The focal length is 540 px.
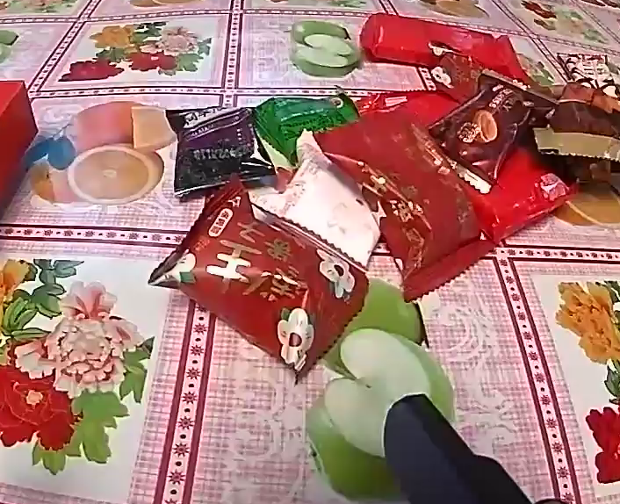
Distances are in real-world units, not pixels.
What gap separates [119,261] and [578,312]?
18.2 centimetres

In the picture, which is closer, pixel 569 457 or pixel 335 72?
pixel 569 457

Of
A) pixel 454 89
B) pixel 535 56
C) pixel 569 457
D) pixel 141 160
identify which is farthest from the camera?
pixel 535 56

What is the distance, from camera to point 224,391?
0.161 meters

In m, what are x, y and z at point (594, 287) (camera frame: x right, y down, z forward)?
(0.124, 0.015, 0.209)

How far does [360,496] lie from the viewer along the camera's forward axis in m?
0.140

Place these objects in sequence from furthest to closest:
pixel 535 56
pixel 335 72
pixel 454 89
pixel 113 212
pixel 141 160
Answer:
pixel 535 56, pixel 335 72, pixel 454 89, pixel 141 160, pixel 113 212

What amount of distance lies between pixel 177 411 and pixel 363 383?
0.191 feet

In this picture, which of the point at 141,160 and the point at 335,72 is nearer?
the point at 141,160

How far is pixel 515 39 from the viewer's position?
38.2 cm

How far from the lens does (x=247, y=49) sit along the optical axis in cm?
32.6

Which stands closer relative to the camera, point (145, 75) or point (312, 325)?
point (312, 325)

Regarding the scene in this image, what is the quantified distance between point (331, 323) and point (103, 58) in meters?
0.243

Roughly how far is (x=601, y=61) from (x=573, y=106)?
0.155 m

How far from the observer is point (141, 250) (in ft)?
0.652

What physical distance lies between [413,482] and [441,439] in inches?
0.44

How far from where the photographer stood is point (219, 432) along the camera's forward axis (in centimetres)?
15.0

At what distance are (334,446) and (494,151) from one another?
149mm

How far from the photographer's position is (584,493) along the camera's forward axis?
146 mm

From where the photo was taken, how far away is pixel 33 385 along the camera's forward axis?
0.498 feet

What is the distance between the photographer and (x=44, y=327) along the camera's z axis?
16.8cm

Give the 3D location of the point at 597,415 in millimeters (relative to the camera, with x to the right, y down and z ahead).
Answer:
(106, 56, 166)

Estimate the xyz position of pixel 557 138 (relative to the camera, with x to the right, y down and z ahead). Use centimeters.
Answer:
(12.0, -5.1, 23.4)
